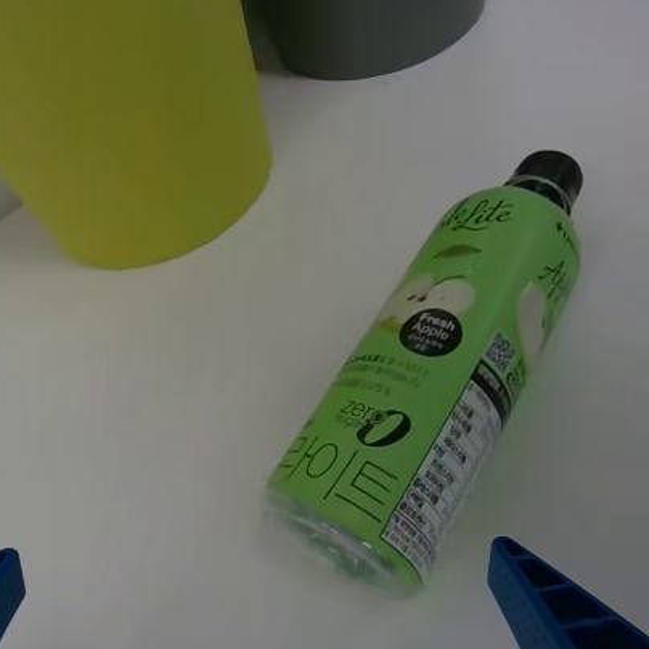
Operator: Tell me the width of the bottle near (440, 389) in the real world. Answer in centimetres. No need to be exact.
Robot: 6cm.
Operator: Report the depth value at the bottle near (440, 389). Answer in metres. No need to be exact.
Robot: 0.21m.
